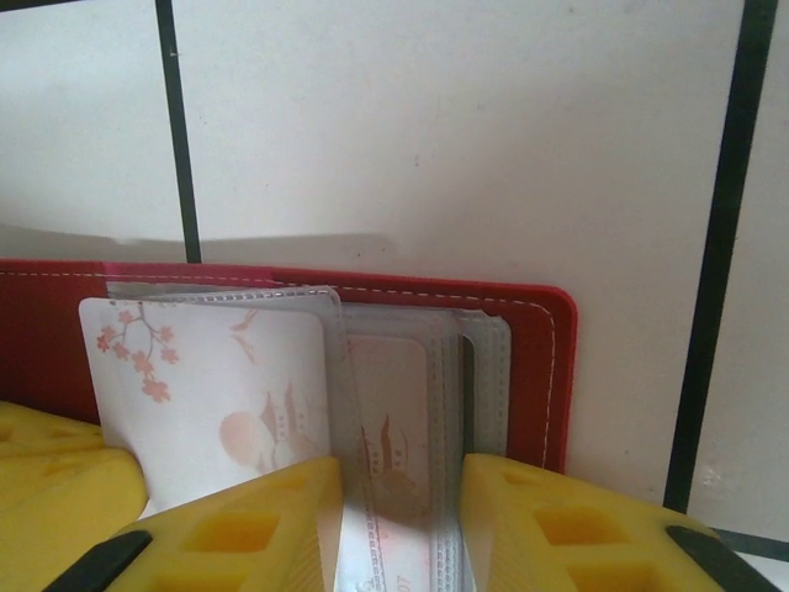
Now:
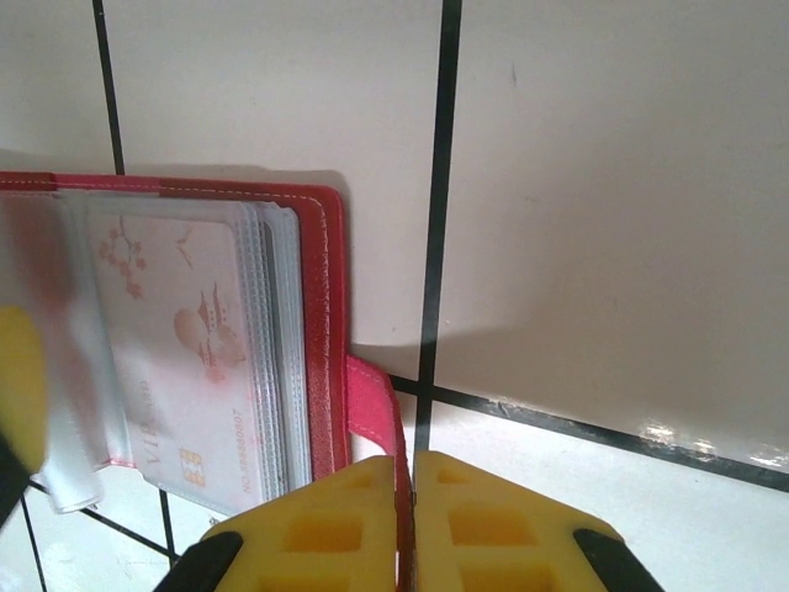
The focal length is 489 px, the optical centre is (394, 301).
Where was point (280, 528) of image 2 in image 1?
on the gripper
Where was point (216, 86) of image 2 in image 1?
[359, 148]
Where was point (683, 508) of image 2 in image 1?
out of view
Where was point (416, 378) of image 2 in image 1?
hidden
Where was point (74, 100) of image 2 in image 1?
[124, 169]
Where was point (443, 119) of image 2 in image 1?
[730, 186]
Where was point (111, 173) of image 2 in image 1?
[183, 260]
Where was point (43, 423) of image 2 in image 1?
out of view
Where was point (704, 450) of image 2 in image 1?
out of view
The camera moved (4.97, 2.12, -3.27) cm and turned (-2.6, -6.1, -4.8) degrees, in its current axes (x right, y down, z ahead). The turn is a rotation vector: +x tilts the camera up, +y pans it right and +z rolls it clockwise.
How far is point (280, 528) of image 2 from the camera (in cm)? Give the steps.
Same point in image 1: it moves with the camera, so can't triangulate
Depth by eye ≈ 6.5 cm
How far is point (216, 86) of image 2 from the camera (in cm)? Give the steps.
Same point in image 1: (359, 148)
Lens distortion: small
Without the rotation = (359, 148) rotated by (2.6, 6.1, 4.8) degrees = (425, 123)
Disparity in x = 425 − 216 = 209 px
Pixels from centre = 425 − 394 = 31 px
Depth = (focal length × move right − pixels from centre × move ahead) ÷ disparity = (489 × 4.97 − 31 × (-3.27)) ÷ 209 = (2430.33 − (-101.37)) ÷ 209 = 2531.7 ÷ 209 = 12.1 cm
